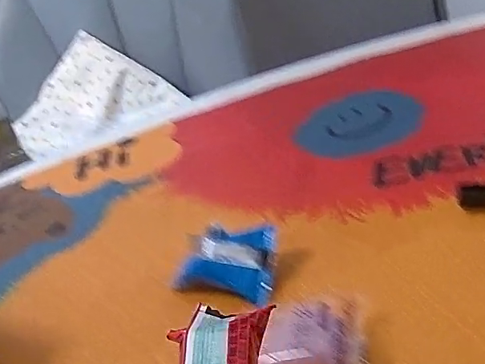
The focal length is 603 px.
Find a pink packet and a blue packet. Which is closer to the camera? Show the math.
Pink packet: pixel (316, 346), depth ≈ 24.7 cm
Blue packet: pixel (228, 258), depth ≈ 31.7 cm
Compare the depths: 24.7 < 31.7
Closer to the camera: pink packet
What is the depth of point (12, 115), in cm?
105.1
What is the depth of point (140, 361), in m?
0.314
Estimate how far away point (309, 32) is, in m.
1.952
